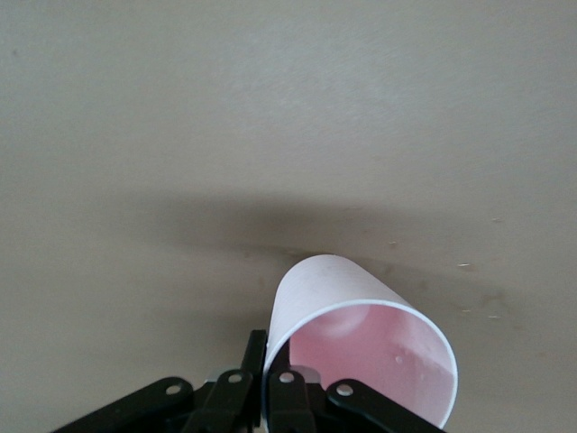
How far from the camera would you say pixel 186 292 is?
225mm

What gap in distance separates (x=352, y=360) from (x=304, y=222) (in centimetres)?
8.4

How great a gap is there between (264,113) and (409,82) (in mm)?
83

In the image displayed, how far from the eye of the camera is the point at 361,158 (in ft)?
0.668

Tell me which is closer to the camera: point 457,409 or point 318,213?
point 318,213

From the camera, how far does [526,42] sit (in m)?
0.188

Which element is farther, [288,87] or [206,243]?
[206,243]

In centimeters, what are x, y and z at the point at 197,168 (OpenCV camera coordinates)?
(-5.6, -3.1, 20.9)

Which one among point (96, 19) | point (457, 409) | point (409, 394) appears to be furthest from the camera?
point (457, 409)

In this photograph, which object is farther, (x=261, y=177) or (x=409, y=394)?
(x=261, y=177)

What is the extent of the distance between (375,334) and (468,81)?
151mm

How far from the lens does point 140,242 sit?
0.722 ft

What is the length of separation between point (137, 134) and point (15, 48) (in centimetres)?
8.3

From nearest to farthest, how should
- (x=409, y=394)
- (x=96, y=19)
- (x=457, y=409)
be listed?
(x=409, y=394) → (x=96, y=19) → (x=457, y=409)

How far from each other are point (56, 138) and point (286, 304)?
6.81 inches

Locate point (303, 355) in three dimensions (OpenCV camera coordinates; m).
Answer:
(0.007, 0.080, 0.206)

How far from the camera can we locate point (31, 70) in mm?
203

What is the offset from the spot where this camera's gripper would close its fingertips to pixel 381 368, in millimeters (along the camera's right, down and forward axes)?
(56, 13, 13)

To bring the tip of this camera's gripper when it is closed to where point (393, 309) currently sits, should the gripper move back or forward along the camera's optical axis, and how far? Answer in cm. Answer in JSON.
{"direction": "forward", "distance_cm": 2.7}

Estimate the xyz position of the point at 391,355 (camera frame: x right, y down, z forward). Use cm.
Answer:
(5.1, 6.9, 17.6)

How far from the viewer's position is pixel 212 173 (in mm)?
210

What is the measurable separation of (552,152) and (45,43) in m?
0.297

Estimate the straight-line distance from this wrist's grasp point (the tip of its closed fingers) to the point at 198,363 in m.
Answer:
0.094

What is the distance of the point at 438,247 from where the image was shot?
0.212 m

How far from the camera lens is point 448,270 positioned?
21.4 cm

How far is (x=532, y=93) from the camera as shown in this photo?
19.2 centimetres

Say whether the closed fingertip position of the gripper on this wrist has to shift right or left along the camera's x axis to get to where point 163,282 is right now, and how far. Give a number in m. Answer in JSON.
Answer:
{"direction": "left", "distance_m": 0.072}
